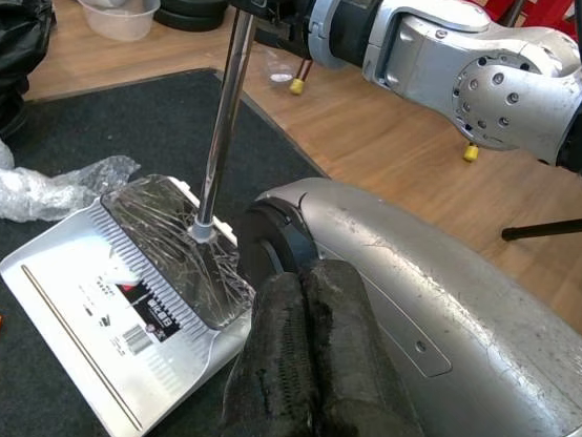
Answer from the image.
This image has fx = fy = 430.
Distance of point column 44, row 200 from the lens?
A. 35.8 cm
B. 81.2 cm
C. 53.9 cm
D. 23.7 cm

C

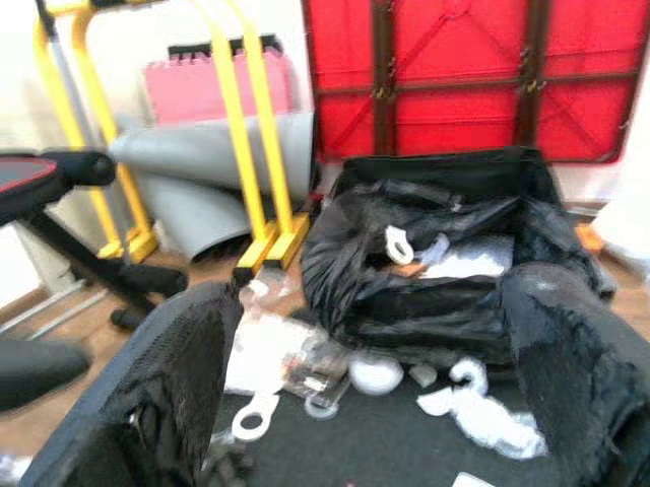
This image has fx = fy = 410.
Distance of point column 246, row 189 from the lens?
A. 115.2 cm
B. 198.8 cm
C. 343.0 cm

A

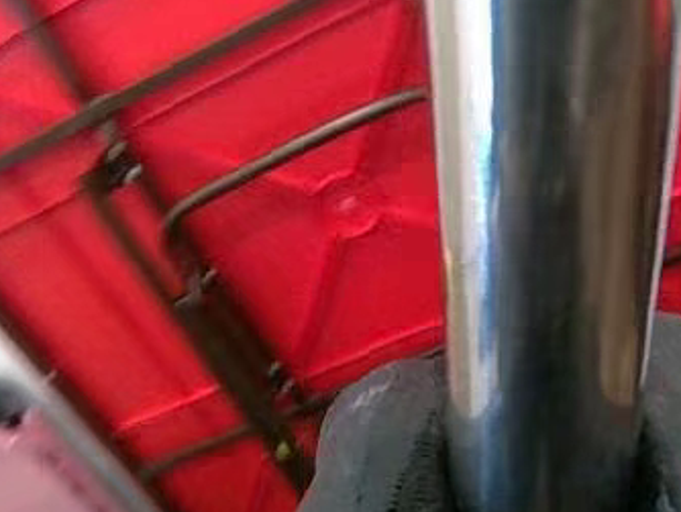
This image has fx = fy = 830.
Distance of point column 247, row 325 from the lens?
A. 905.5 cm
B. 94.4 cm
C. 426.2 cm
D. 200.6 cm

B

